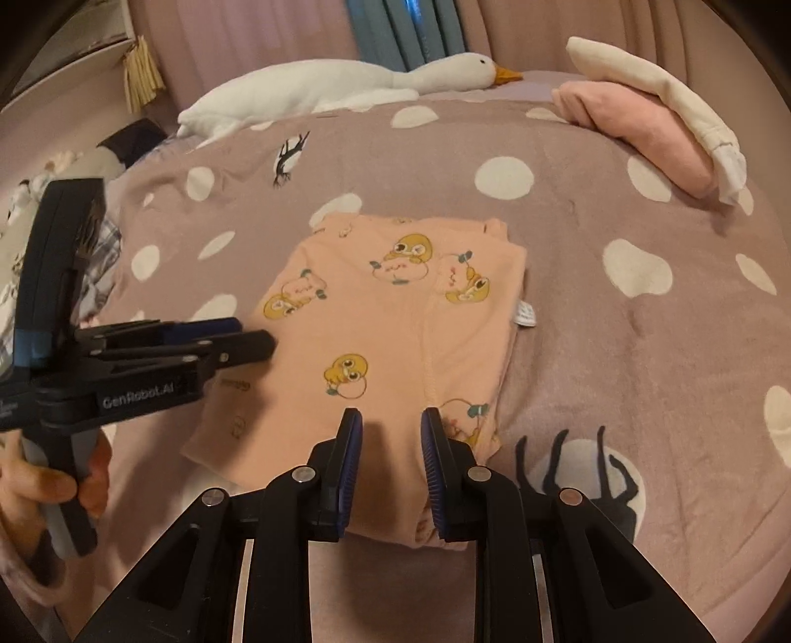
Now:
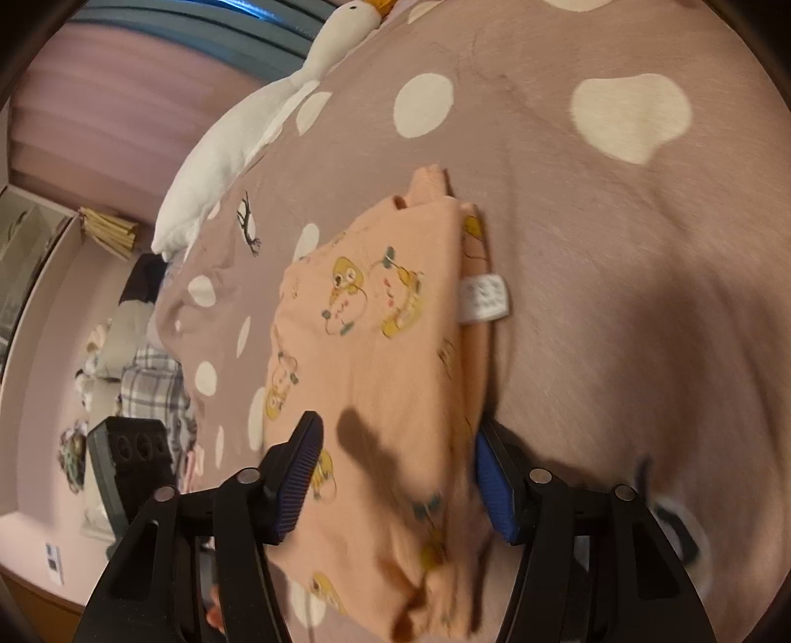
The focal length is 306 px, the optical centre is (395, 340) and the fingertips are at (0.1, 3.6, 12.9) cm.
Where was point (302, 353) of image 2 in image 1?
[336, 280]
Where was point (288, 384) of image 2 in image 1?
[311, 296]
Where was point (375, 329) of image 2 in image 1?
[431, 293]
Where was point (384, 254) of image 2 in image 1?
[463, 252]
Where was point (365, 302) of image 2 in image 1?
[425, 273]
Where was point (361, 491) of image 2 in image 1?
[401, 395]
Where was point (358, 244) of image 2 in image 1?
[442, 234]
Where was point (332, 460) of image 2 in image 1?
[368, 364]
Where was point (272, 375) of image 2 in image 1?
[283, 284]
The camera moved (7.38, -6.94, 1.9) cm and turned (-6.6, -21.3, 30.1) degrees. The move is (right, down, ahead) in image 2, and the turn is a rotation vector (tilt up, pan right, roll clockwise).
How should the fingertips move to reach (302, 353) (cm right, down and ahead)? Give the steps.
Match in image 1: (336, 280)
Lens distortion: small
Without the rotation = (336, 280) rotated by (6.6, 21.3, -30.1) degrees = (414, 254)
Disparity in x = 414 − 302 = 112 px
Pixels from centre = 414 − 395 = 19 px
Depth = (focal length × move right − pixels from centre × move ahead) / disparity = (306 × 7.38 − 19 × 1.9) / 112 = (2258.28 − 36.1) / 112 = 2222.18 / 112 = 19.8 cm
Right of the camera ≈ -6.2 cm
Down from the camera ≈ 0.9 cm
From the fingertips = (right, down, depth) − fingertips = (-6.2, 0.9, 19.8) − (0.1, 3.6, 12.9) = (-6.3, -2.7, 6.9) cm
Would the fingertips close on that exact spot? no
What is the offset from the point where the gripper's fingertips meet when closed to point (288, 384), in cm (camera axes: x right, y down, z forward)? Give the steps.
Match in image 1: (311, 296)
Lens distortion: small
Without the rotation = (311, 296) rotated by (6.6, 21.3, -30.1) degrees = (402, 281)
Disparity in x = 402 − 288 = 114 px
Pixels from centre = 402 − 395 = 7 px
Depth = (focal length × move right − pixels from centre × move ahead) / disparity = (306 × 7.38 − 7 × 1.9) / 114 = (2258.28 − 13.3) / 114 = 2244.98 / 114 = 19.7 cm
Right of the camera ≈ -7.2 cm
Down from the camera ≈ 3.0 cm
From the fingertips = (right, down, depth) − fingertips = (-7.2, 3.0, 19.7) − (0.1, 3.6, 12.9) = (-7.3, -0.6, 6.8) cm
Would the fingertips close on that exact spot? no
